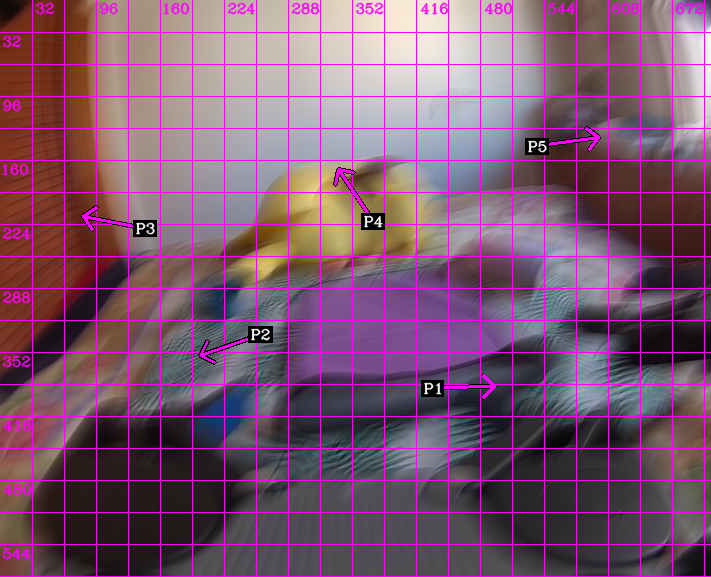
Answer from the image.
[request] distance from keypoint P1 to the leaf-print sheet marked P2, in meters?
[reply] 0.377 m or so.
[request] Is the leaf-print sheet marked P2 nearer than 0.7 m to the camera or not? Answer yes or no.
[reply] Yes
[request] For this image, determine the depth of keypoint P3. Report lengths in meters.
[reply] 0.616 m.
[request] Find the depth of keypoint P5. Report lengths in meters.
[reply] Its depth is about 1.100 m.
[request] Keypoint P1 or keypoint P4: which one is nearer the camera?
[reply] Looks like keypoint P1.
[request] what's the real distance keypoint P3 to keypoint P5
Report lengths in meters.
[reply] Looks like 2.001 m.
